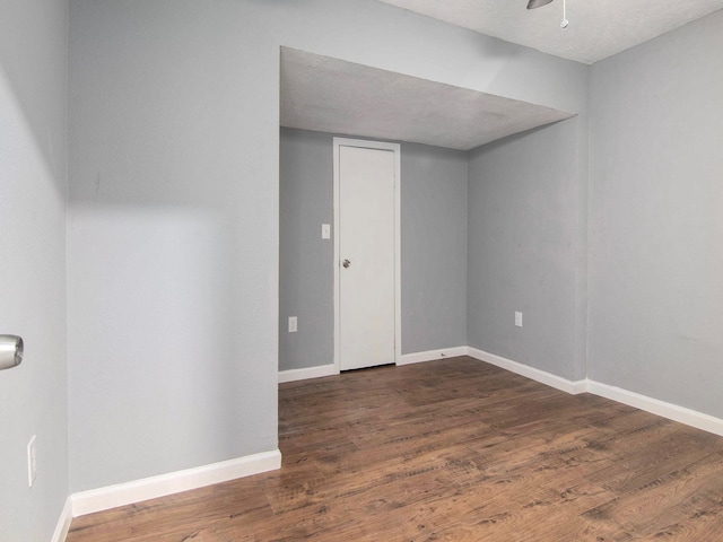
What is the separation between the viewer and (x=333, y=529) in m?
1.44

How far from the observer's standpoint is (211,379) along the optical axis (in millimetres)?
1726

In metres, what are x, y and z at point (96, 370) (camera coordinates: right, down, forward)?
(-1.02, 0.38, 1.54)

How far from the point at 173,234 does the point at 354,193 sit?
191 cm

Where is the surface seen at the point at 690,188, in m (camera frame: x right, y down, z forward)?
(1.86, -0.47, 2.26)

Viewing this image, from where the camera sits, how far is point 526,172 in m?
3.18

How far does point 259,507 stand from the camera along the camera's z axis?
5.15 feet

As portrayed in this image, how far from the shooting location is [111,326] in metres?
1.55

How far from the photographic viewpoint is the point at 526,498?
5.32 ft

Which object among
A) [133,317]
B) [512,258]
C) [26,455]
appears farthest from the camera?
[512,258]

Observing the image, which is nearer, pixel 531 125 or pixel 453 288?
pixel 531 125

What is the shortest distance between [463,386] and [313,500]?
1662 millimetres

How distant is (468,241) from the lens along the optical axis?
12.7 ft

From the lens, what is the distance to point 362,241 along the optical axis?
11.1 feet

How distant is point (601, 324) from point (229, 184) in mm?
2598

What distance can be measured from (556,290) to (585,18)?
173 centimetres

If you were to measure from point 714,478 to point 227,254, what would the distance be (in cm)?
236

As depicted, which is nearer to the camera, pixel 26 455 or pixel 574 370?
pixel 26 455

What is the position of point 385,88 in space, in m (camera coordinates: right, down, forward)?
(0.14, -1.05, 2.31)

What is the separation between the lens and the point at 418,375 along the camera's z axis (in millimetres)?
3248

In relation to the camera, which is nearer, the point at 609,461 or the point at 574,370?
the point at 609,461

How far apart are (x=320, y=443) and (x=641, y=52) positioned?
9.87 feet

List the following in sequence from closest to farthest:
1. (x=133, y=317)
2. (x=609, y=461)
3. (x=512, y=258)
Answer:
(x=133, y=317)
(x=609, y=461)
(x=512, y=258)
